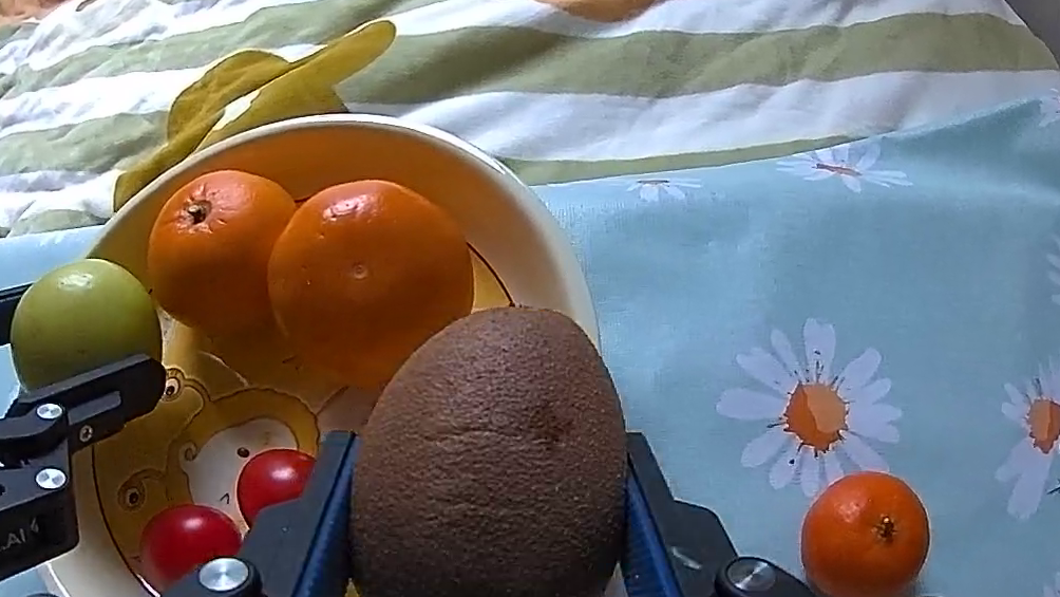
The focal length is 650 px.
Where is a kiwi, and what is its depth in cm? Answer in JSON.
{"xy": [488, 492], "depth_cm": 9.3}
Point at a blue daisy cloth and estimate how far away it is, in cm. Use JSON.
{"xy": [945, 306], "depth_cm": 19.2}
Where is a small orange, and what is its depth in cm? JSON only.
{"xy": [863, 526], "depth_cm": 14.0}
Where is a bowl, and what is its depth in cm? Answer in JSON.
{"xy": [235, 403], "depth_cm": 20.9}
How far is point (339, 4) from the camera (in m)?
0.630
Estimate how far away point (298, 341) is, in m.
0.178
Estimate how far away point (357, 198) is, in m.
0.179
